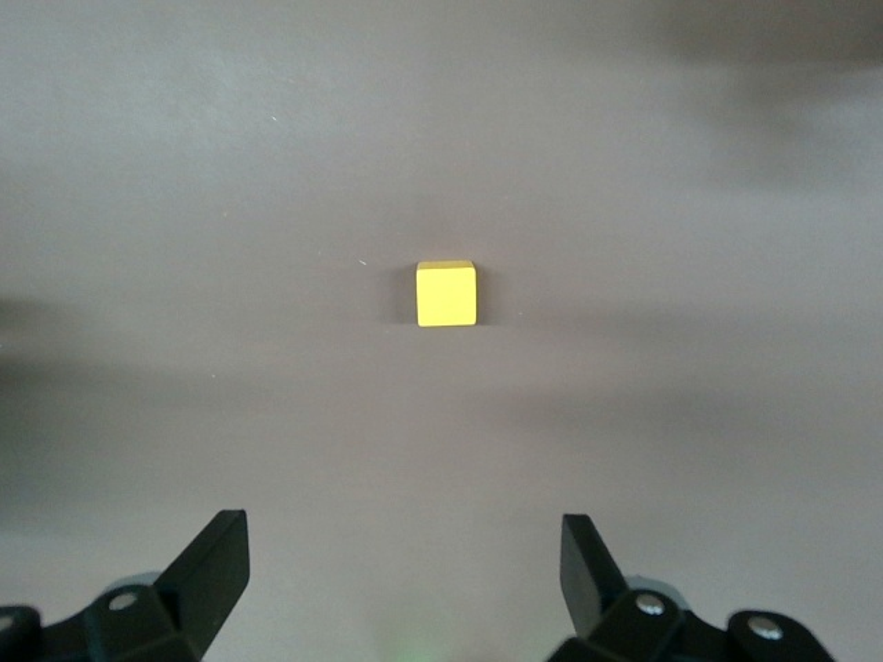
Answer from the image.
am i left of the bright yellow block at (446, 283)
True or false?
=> True
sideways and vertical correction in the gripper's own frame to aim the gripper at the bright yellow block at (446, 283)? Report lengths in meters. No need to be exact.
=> Go 0.01 meters to the right and 0.07 meters up.
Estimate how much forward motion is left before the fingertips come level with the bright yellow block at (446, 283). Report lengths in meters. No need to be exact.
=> 0.29 meters along the approach axis.
